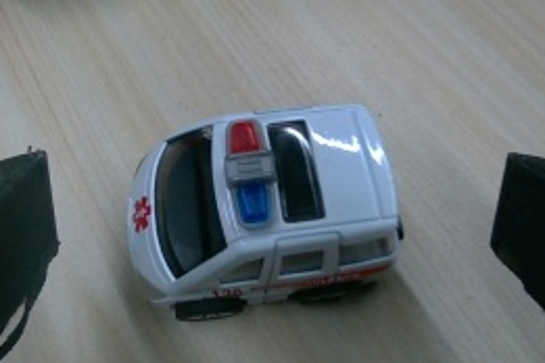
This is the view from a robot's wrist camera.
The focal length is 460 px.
> Please check if the little toy ambulance seen at (262, 215)'s width goes beyond 31 millimetres.
yes
> distance from camera to the little toy ambulance seen at (262, 215)? Answer in mm.
Looks like 93 millimetres.
